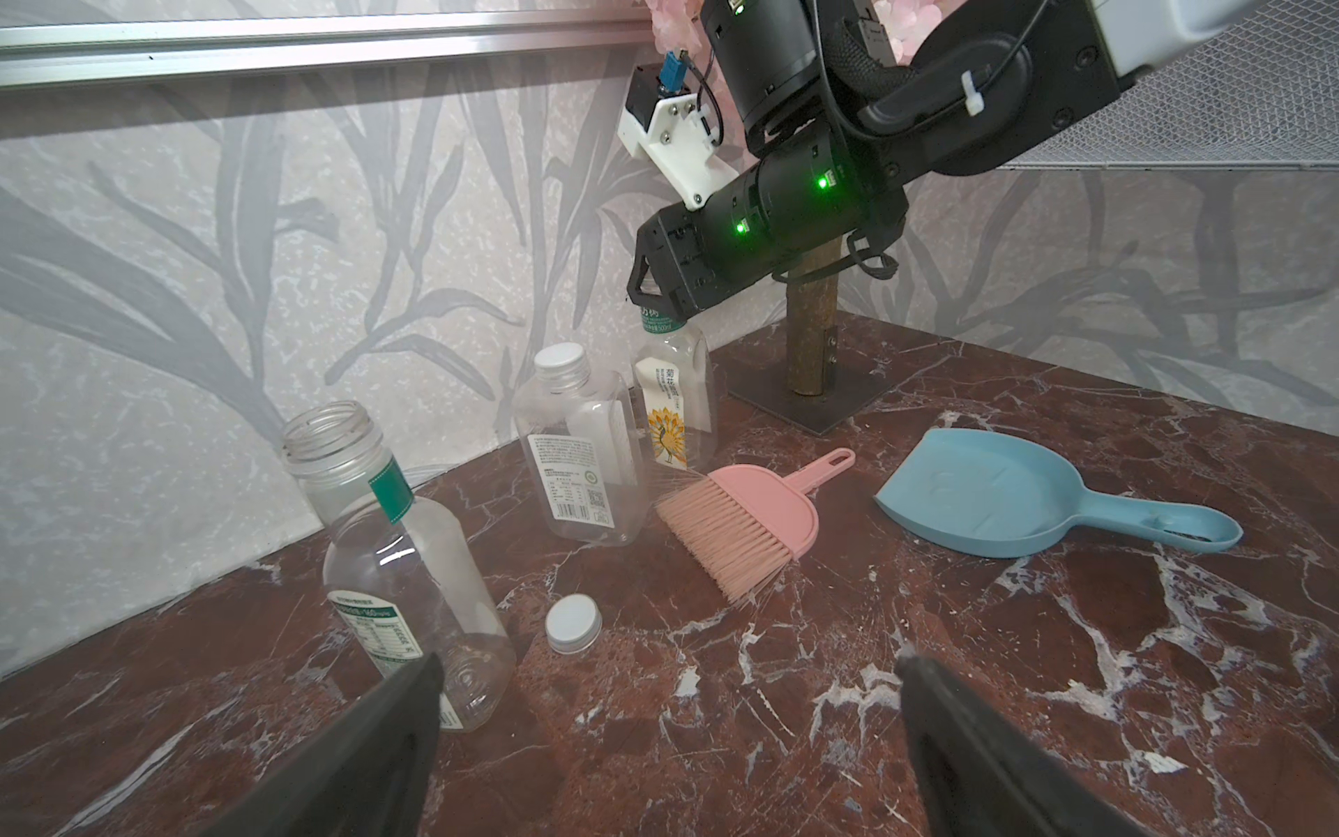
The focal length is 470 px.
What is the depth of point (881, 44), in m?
0.22
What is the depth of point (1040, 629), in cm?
30.3
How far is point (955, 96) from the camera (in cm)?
18.4
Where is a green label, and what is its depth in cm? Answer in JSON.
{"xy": [392, 492], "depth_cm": 24.1}
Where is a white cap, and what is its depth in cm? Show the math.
Location: (574, 620)
Endpoints: (546, 632), (600, 615)
Span in the image = sqrt((600 - 546)^2 + (632 - 615)^2) = 57 px
Physical span: about 4.0 cm
Depth = focal length * physical span / span in the image = 470 * 4.0 / 57 = 33.0 cm
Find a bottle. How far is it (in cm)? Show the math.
Location: (574, 408)
Endpoints: (557, 343), (601, 544)
Span in the image = sqrt((601 - 557)^2 + (544 - 343)^2) = 206 px
Physical span: about 16.6 cm
Depth = focal length * physical span / span in the image = 470 * 16.6 / 206 = 37.9 cm
